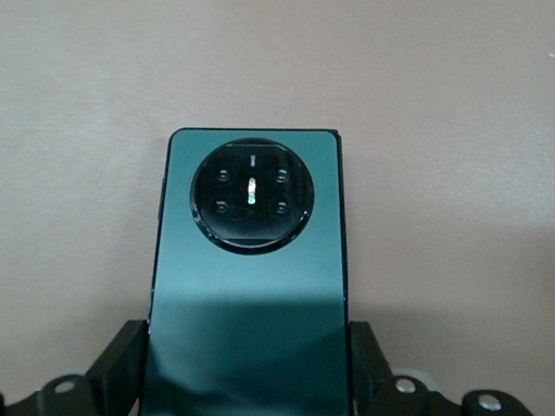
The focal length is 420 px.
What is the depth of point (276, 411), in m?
0.128
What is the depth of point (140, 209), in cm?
18.2
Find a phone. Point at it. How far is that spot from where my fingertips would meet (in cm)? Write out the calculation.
Where the fingertips would meet: pixel (247, 337), depth ≈ 16.4 cm
Phone: pixel (250, 342), depth ≈ 13.4 cm
Forward = object depth - fingertip depth = 13.4 - 16.4 = -3.0 cm
Right of the fingertips ≈ 0.3 cm
Down from the fingertips ≈ -1.0 cm
Distance = √(forward² + right² + down²) = √((-3.0)² + 0.3² + (-1.0)²) = 3.2 cm
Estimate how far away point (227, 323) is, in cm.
13.6
